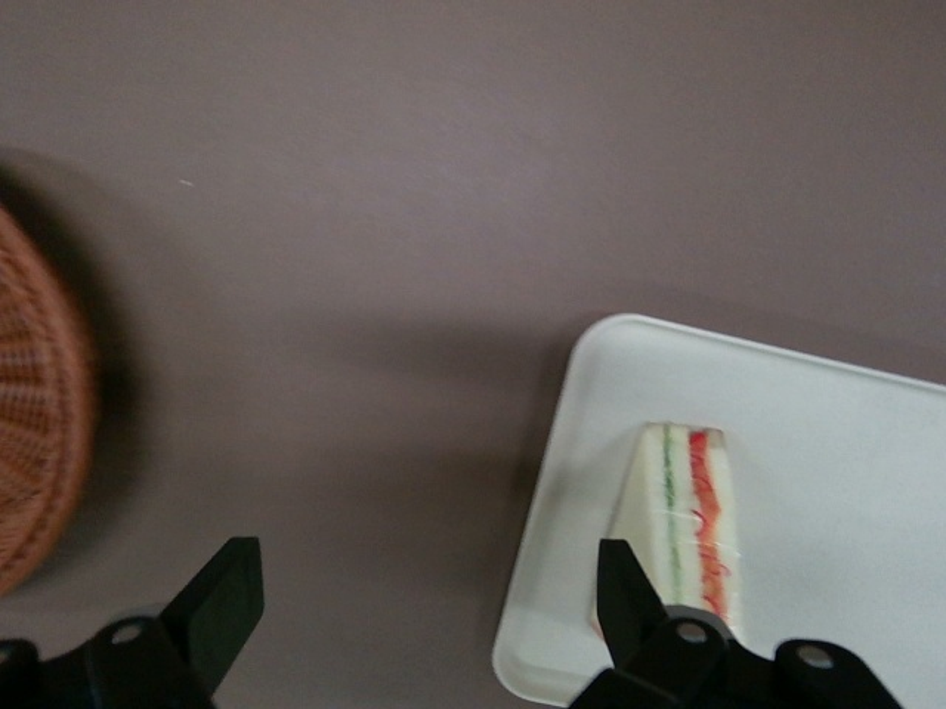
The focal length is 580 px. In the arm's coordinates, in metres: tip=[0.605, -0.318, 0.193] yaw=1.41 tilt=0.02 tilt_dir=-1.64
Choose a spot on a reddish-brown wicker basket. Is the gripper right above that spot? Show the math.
Reddish-brown wicker basket: at (61, 439)
Going straight down, the gripper lands at: (461, 395)
Error right in the picture ≈ -0.208 m
Error up in the picture ≈ -0.009 m
Picture right, in the arm's axes = (cos(yaw), sin(yaw)) = (cos(1.41), sin(1.41)) = (0.160, 0.987)
Picture up, in the arm's axes = (-sin(yaw), cos(yaw)) = (-0.987, 0.160)
Move = error right × picture right + error up × picture up = -0.208 × (0.160, 0.987) + (-0.009) × (-0.987, 0.160) = (-0.024, -0.207) m
New position = tip + move = (0.605, -0.318) + (-0.024, -0.207) = (0.581, -0.525) m
Distance to move = √((-0.024)² + (-0.207)²) = 0.208 m
Lined up (within 0.02 m)? 0.208 ≥ 0.02, so no
